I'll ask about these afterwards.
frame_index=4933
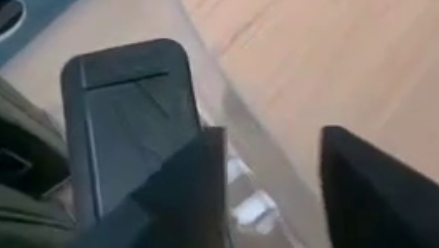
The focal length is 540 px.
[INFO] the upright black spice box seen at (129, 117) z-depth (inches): 5
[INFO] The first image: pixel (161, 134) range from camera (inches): 5
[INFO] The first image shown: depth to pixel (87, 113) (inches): 5
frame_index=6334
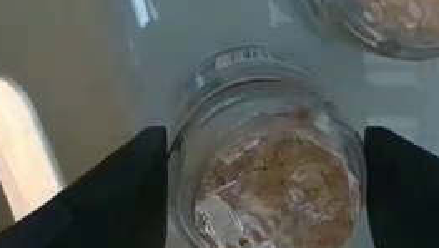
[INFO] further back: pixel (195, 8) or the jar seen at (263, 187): pixel (195, 8)
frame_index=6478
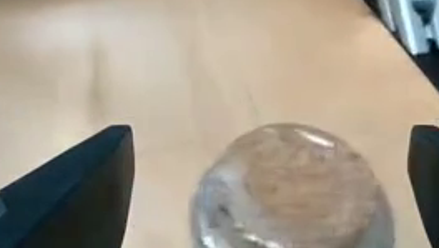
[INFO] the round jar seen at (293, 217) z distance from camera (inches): 4
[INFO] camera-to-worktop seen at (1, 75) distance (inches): 8
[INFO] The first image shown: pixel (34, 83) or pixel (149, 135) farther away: pixel (34, 83)
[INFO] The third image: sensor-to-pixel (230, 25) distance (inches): 9
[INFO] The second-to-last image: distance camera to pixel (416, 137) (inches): 6
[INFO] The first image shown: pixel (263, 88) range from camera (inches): 8
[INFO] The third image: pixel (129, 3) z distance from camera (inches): 10
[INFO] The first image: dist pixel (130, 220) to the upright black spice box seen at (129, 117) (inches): 2
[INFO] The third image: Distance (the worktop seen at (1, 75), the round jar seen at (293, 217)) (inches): 6
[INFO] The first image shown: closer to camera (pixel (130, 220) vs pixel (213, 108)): pixel (130, 220)
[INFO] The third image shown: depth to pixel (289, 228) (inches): 4
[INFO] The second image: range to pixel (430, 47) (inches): 4
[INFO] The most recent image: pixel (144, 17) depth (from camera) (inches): 9
